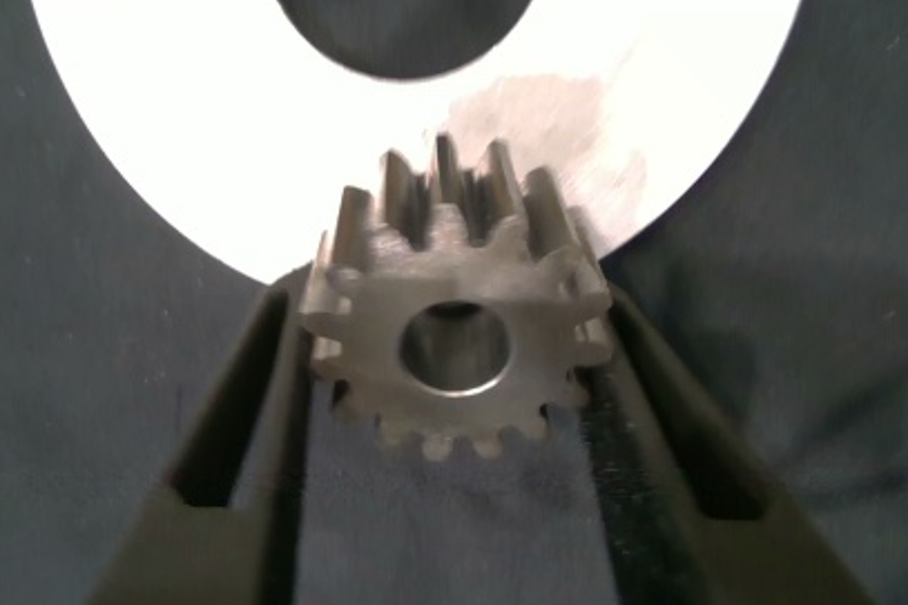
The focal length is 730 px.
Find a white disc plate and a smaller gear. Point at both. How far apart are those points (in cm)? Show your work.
White disc plate: pixel (157, 143), depth ≈ 14.0 cm
Smaller gear: pixel (447, 342), depth ≈ 11.0 cm
Gap across the image ≈ 6.5 cm
Depth gap = 14.0 − 11.0 = 3.0 cm
Straight-line distance = √(gap across the image² + depth gap²) = √(6.5² + 3.0²) = 7.2 cm
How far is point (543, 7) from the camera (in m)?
0.130
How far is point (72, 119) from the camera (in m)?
0.144
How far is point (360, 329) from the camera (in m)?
0.100
